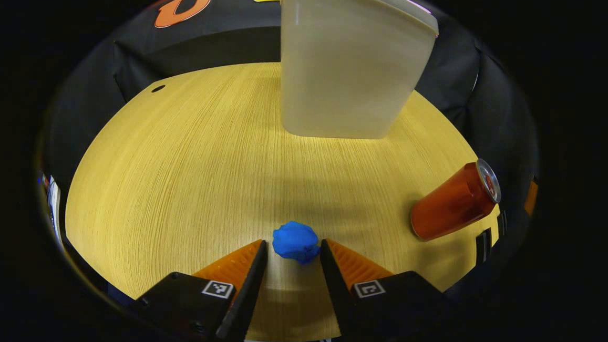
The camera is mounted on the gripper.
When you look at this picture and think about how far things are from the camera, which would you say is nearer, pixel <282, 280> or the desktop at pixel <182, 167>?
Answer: Pixel <282, 280>
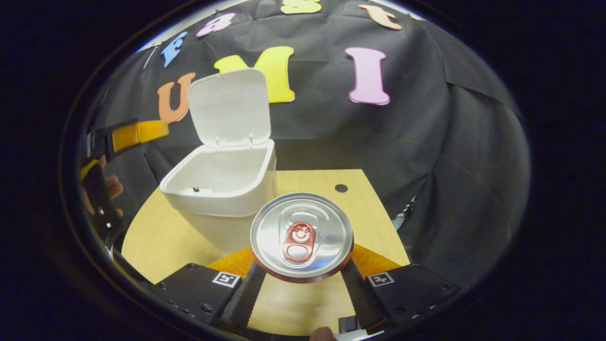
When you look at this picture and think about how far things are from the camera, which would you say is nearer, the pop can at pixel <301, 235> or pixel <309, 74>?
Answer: The pop can at pixel <301, 235>
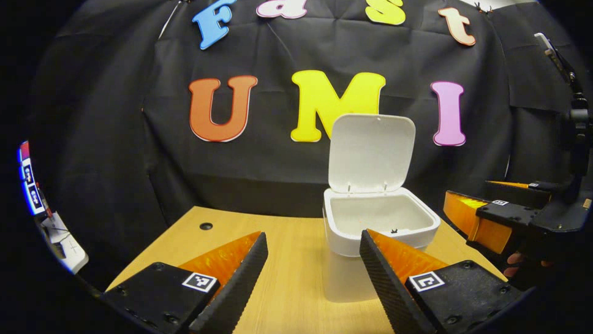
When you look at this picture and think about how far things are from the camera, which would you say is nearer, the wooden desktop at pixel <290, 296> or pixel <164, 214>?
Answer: The wooden desktop at pixel <290, 296>
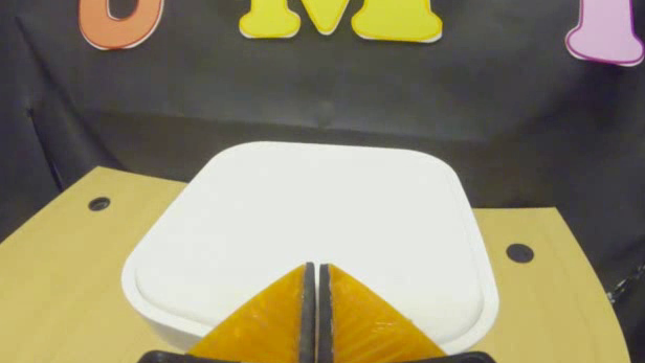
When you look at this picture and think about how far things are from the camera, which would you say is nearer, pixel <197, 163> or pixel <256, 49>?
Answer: Pixel <256, 49>
